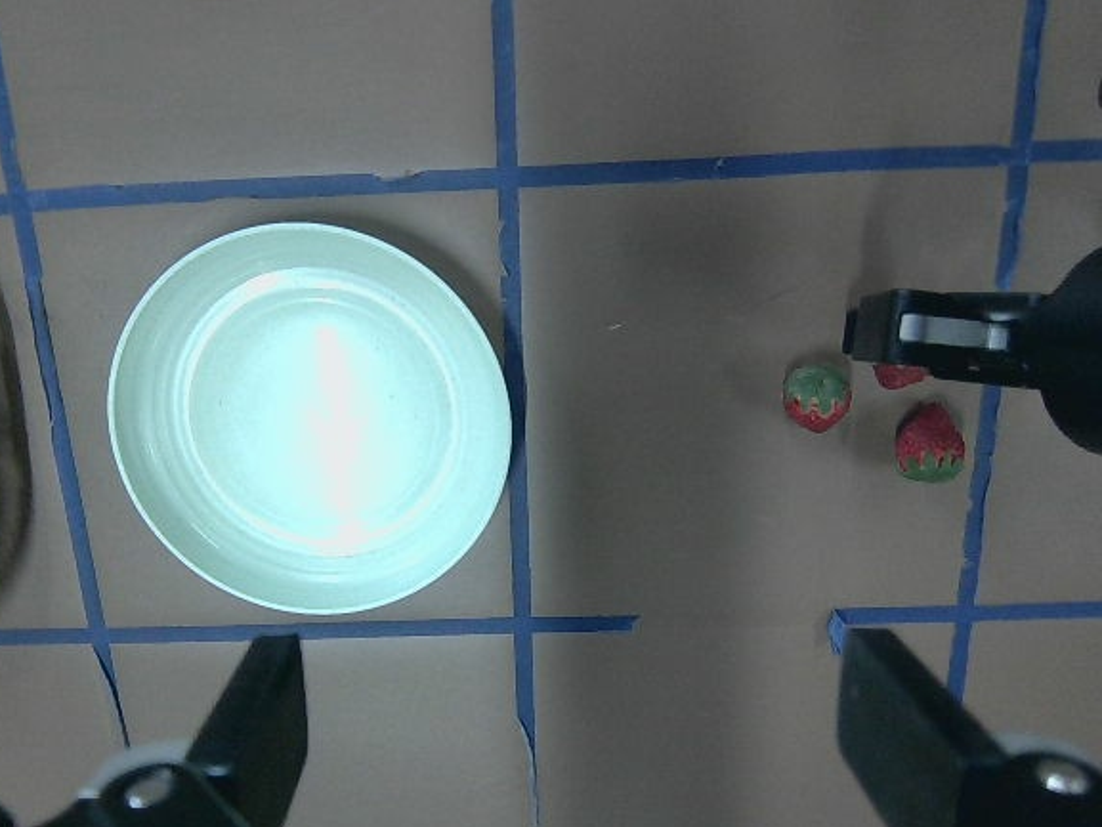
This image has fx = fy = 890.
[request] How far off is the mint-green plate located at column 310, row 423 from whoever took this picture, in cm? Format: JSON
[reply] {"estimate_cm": 45.8}
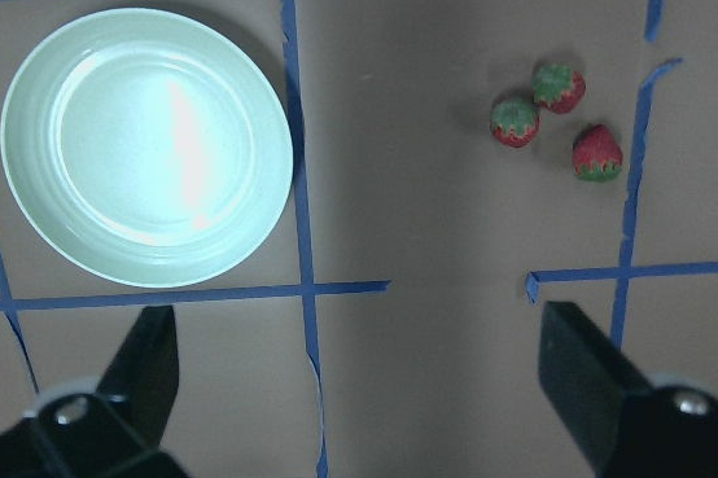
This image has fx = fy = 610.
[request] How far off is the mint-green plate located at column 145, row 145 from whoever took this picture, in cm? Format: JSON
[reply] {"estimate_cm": 42.9}
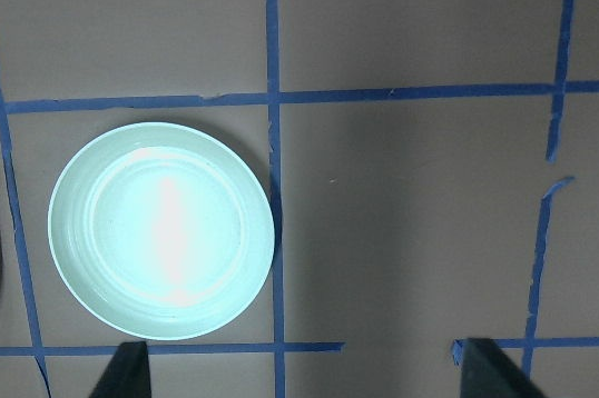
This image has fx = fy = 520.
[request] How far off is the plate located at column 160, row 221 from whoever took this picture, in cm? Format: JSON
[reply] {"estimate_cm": 47.2}
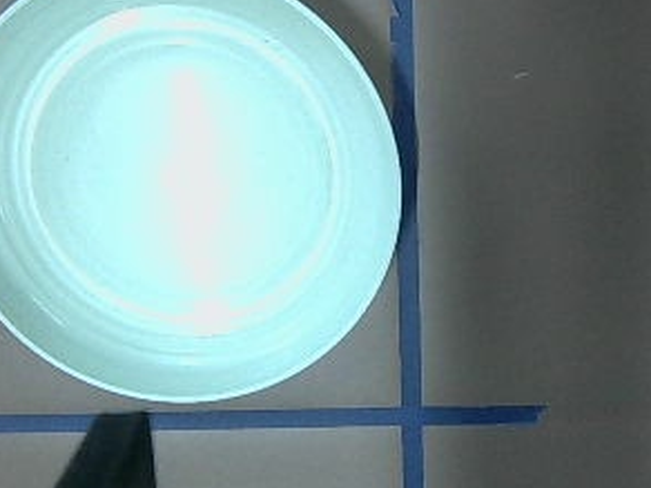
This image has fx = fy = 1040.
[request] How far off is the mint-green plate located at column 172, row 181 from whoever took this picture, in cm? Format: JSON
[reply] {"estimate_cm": 46.5}
